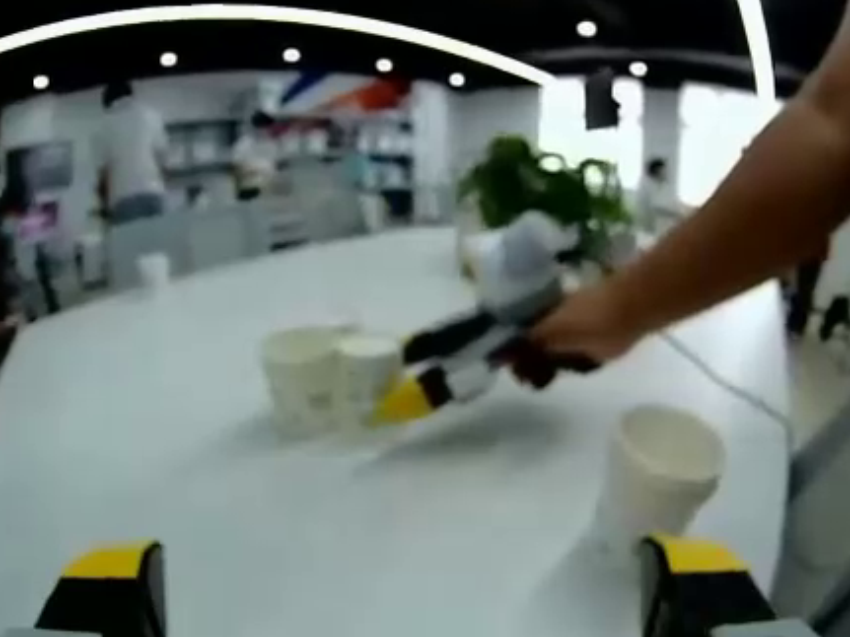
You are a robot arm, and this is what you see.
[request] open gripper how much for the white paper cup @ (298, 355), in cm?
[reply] roughly 5.7 cm
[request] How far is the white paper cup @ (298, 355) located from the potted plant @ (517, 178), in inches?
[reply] I get 25.1 in.
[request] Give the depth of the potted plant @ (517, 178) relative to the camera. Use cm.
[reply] I'd say 75.6 cm.
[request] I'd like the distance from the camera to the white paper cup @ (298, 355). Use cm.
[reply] About 35.3 cm.
